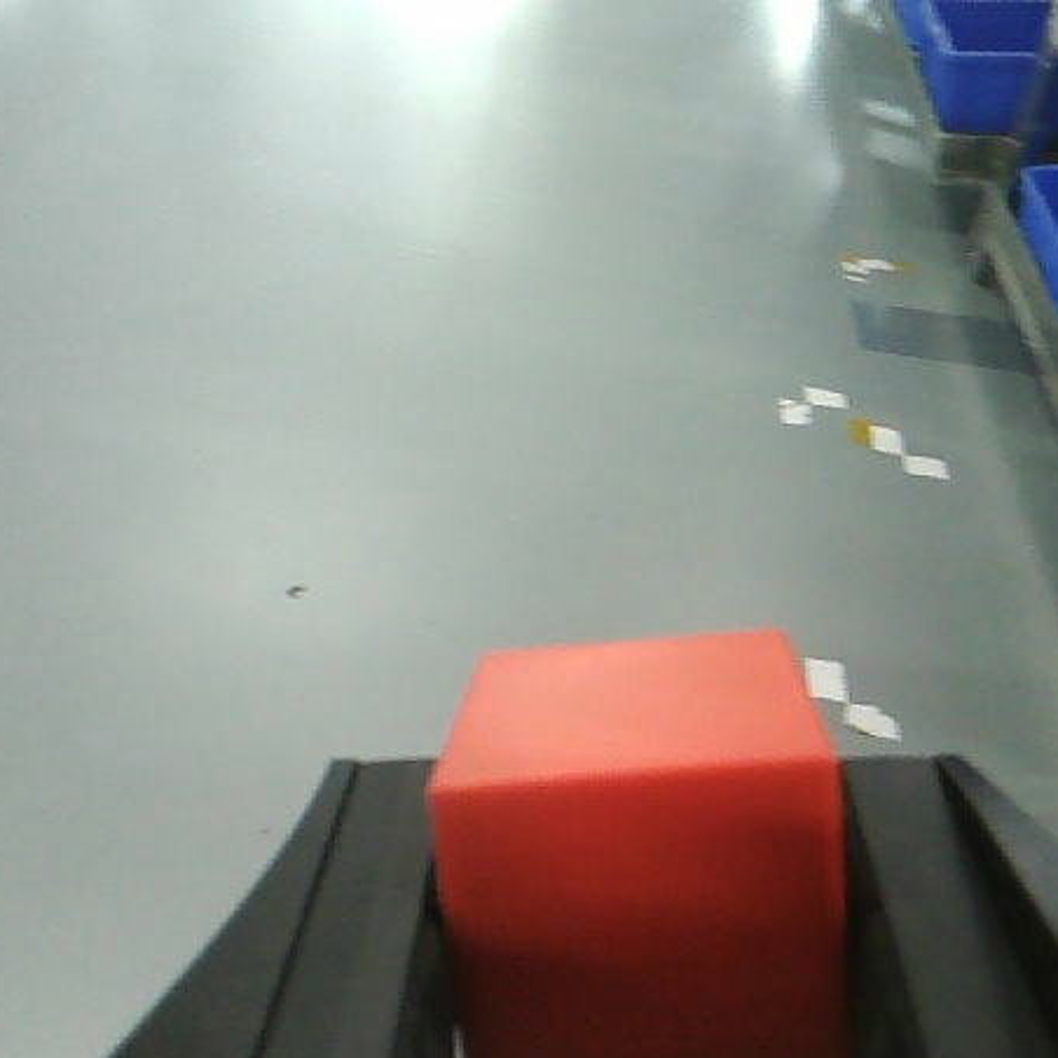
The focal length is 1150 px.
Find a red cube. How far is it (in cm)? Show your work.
Pixel: (637, 797)
Edges: (441, 897), (842, 864)
Size in the image = √((842 − 441)² + (897 − 864)²) = 402 px
Real size ≈ 3.3 cm
Distance from the camera = focal length × real size ÷ size in the image = 1150 × 3.3 ÷ 402 = 9.4 cm
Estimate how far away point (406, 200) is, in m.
2.207
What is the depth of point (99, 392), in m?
1.649
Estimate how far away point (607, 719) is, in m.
0.101
